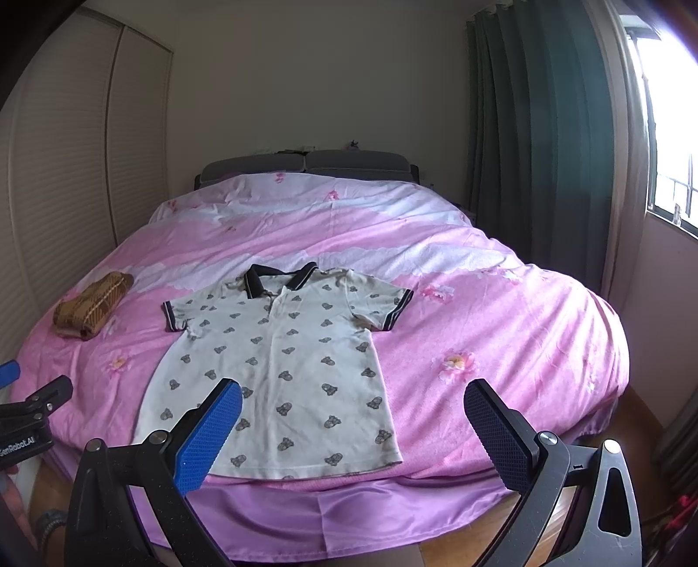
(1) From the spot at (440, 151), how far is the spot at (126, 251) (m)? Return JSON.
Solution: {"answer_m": 2.578}
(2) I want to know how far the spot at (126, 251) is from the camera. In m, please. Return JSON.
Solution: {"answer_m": 0.725}
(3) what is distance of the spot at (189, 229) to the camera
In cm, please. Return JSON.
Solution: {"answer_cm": 80.8}
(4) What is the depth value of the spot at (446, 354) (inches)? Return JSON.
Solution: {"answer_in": 16.6}
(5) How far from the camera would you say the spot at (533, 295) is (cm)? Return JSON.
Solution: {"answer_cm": 52.5}
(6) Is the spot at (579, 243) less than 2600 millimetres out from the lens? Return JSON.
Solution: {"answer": true}
